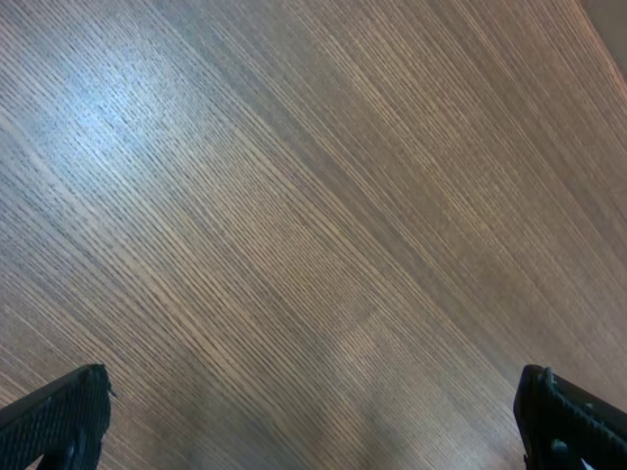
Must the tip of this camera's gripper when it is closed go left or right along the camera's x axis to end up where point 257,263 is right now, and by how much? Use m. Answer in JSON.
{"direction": "left", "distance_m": 0.033}

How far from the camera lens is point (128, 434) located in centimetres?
23.9

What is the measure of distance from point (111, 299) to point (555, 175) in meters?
0.32

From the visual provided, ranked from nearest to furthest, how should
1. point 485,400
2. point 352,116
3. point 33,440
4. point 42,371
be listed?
point 33,440
point 42,371
point 352,116
point 485,400

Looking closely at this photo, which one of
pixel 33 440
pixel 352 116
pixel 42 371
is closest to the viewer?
pixel 33 440

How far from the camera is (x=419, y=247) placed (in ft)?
0.95

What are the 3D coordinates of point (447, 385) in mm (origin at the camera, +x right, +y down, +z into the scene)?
(94, 106, 296)

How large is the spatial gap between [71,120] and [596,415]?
10.26 inches

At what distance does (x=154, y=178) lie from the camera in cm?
24.4

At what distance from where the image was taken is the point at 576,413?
0.07 m

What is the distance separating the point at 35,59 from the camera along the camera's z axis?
0.749ft

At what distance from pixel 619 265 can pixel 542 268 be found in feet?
0.26

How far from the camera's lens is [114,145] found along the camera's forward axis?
23.9 cm

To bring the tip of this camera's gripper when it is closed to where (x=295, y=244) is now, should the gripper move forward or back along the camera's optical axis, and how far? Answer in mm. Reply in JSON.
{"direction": "forward", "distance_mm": 172}

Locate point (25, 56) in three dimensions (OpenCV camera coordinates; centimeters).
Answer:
(-15.5, -9.6, 22.7)

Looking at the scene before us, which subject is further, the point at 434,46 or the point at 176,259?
the point at 434,46

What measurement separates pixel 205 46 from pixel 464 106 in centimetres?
18.0

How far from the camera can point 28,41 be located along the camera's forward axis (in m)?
0.23

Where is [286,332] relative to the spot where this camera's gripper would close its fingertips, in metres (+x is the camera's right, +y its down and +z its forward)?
(-0.016, 0.027, 0.170)

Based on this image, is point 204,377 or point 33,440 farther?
point 204,377

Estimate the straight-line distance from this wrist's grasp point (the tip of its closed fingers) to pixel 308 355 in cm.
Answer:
17.9

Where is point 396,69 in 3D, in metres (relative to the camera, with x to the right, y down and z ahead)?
(0.056, -0.112, 0.287)

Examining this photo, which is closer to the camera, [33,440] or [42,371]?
[33,440]

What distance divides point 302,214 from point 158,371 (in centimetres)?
12.5

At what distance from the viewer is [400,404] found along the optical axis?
11.26 inches

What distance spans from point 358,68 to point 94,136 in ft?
0.55

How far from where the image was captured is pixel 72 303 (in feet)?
0.76
